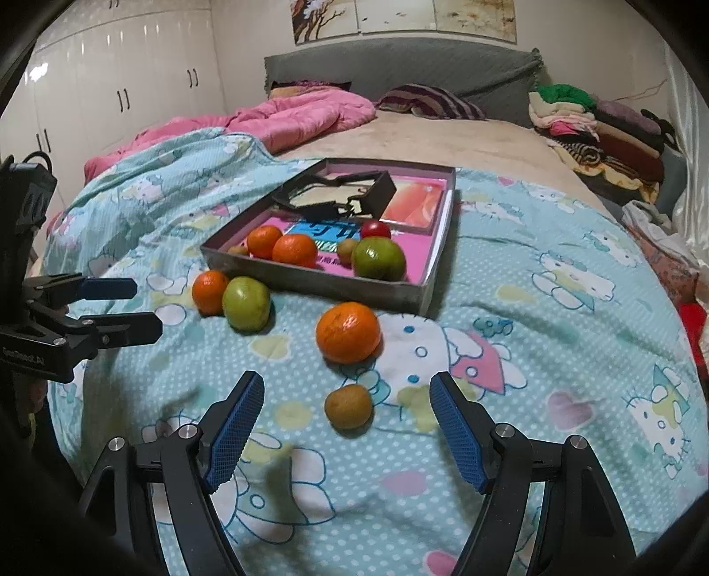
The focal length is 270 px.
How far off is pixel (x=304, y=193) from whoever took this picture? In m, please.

0.368 meters, roughly.

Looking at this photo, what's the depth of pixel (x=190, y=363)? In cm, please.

Estimated at 18.2 centimeters.

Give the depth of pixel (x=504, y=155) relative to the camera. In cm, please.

56.6 centimeters, roughly.

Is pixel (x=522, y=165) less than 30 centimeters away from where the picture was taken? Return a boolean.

false

